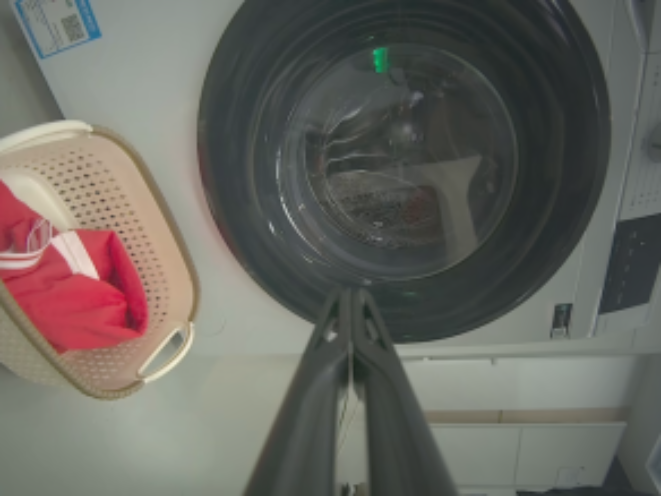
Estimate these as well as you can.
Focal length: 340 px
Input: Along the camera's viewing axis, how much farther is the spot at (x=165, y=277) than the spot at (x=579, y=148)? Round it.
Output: by 0.14 meters
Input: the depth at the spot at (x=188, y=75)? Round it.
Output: Looks like 0.40 meters.
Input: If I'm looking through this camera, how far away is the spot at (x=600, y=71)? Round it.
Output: The depth is 0.31 meters.
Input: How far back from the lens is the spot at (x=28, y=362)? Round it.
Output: I'd estimate 0.31 meters.
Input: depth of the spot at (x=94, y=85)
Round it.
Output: 0.42 meters, roughly.
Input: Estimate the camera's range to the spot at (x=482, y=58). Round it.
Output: Approximately 0.35 meters.
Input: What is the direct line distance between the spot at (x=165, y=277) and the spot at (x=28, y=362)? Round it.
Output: Approximately 0.18 meters.
